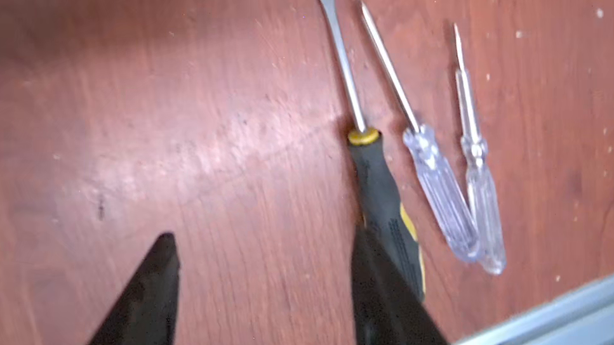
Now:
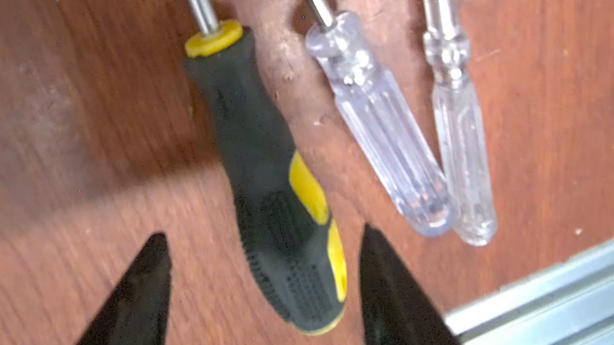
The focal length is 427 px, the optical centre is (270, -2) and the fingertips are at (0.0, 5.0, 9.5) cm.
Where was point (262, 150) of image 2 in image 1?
[387, 196]
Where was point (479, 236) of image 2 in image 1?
[495, 267]
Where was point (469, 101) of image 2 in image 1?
[487, 179]
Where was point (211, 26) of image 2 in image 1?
[362, 128]
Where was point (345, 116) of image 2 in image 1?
[422, 183]
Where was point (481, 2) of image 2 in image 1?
[490, 122]
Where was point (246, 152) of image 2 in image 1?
[380, 197]
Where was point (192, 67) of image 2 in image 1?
[354, 150]
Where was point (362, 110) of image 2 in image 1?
[433, 179]
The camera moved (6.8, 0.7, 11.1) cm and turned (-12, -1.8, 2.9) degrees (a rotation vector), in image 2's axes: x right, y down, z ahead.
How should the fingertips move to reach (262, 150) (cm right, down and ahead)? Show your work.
In image 1: (387, 196)
Lens distortion: small
With the camera's turn undone = (387, 196) rotated by (12, 1.8, -2.9) degrees = (400, 91)
Disparity in x = 400 - 262 = 138 px
Pixels from centre = 400 - 270 = 130 px
Depth = (focal length × move right - pixels from centre × move ahead) / disparity = (427 × 6.8 - 130 × 11.1) / 138 = (2903.6 - 1443) / 138 = 1460.6 / 138 = 10.6 cm
Right of the camera ≈ -0.2 cm
Down from the camera ≈ 3.5 cm
From the fingertips = (right, down, depth) - fingertips = (-0.2, 3.5, 10.6) - (0.0, 5.0, 9.5) = (-0.2, -1.5, 1.1) cm
Is that point where the fingertips would close? no
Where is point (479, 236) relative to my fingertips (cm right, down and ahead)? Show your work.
In image 1: (495, 267)
Lens distortion: small, but non-square pixels can throw off triangulation
Depth by eye ≈ 13.8 cm
Right of the camera ≈ 6.7 cm
Down from the camera ≈ 7.2 cm
From the fingertips = (right, down, depth) - fingertips = (6.7, 7.2, 13.8) - (0.0, 5.0, 9.5) = (6.7, 2.2, 4.3) cm
Is that point where the fingertips would close? no
